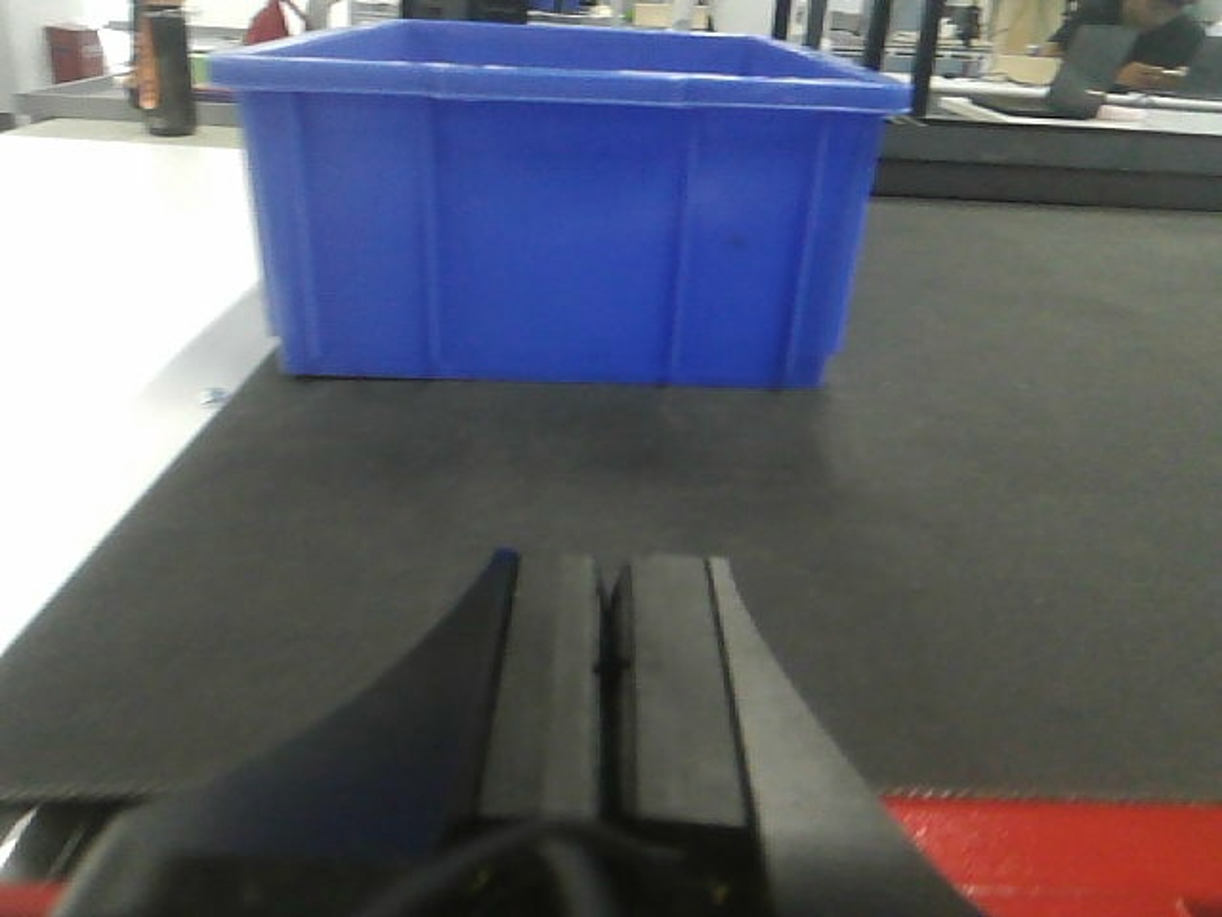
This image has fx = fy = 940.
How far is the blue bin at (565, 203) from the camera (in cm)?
48.7
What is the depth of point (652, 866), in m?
0.068
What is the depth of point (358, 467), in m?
0.443
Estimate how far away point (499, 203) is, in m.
0.488
